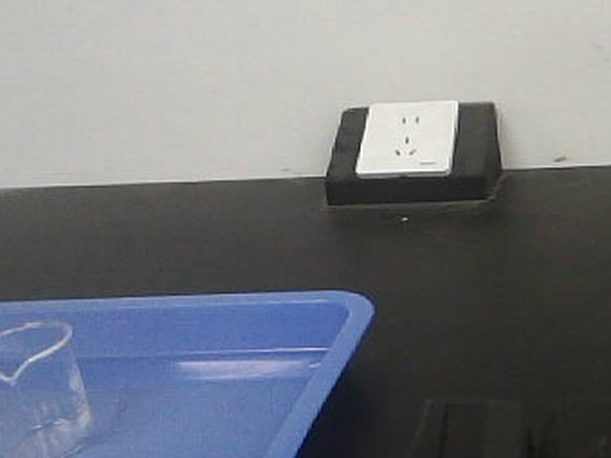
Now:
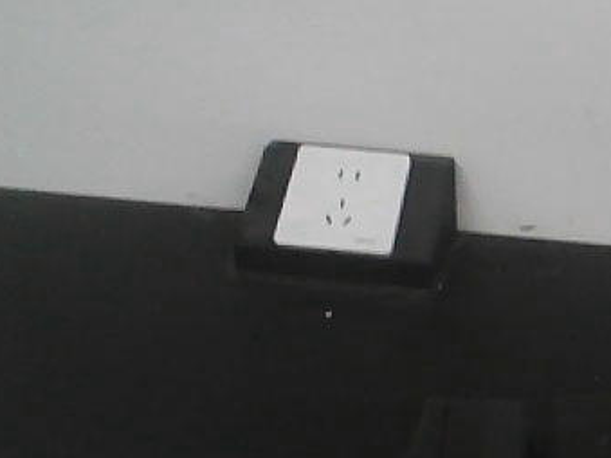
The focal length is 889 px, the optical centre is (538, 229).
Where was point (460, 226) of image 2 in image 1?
[504, 162]
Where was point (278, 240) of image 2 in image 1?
[359, 172]
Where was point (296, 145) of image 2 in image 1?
[367, 106]
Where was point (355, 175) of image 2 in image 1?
[415, 119]
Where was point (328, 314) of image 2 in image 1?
[404, 219]
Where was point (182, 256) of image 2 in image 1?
[283, 201]
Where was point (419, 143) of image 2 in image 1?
[464, 95]
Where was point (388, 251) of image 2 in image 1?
[447, 169]
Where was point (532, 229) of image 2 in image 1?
[564, 160]
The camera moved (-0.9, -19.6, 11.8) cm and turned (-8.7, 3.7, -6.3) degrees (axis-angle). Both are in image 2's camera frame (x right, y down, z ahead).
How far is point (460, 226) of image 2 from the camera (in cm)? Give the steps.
In image 1: (504, 162)
Lens distortion: small
Corrected for the turn = (504, 162) rotated by (8.7, -3.7, 6.3) degrees = (460, 17)
Disparity in y = 17 - 226 = -209 px
Pixels from centre = 17 - 229 = -212 px
Depth = (focal length * move down - pixels from centre * move ahead) / disparity = (889 * (-19.6) - (-212) * 11.8) / (-209) = (-17424.4 - (-2501.6)) / (-209) = -14922.8 / (-209) = 71.4 cm
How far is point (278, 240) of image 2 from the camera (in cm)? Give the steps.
In image 1: (359, 172)
Lens distortion: small
Corrected for the turn = (359, 172) rotated by (8.7, -3.7, 6.3) degrees = (309, 9)
Disparity in y = 9 - 240 = -231 px
Pixels from centre = 9 - 229 = -220 px
Depth = (focal length * move down - pixels from centre * move ahead) / disparity = (889 * (-19.6) - (-220) * 11.8) / (-231) = (-17424.4 - (-2596)) / (-231) = -14828.4 / (-231) = 64.2 cm
